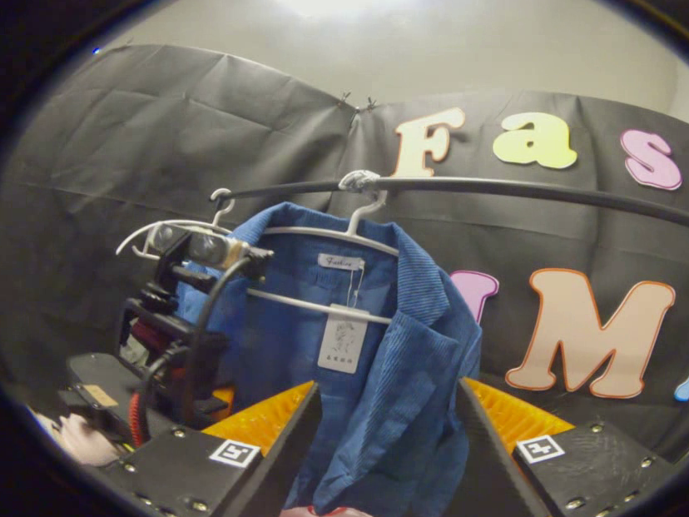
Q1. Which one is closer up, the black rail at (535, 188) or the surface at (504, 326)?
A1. the black rail at (535, 188)

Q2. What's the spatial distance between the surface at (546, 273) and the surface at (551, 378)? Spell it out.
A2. twenty-five centimetres

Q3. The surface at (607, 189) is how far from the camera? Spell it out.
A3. thirty-nine centimetres

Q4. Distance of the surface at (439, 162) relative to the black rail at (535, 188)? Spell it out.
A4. fifty-eight centimetres

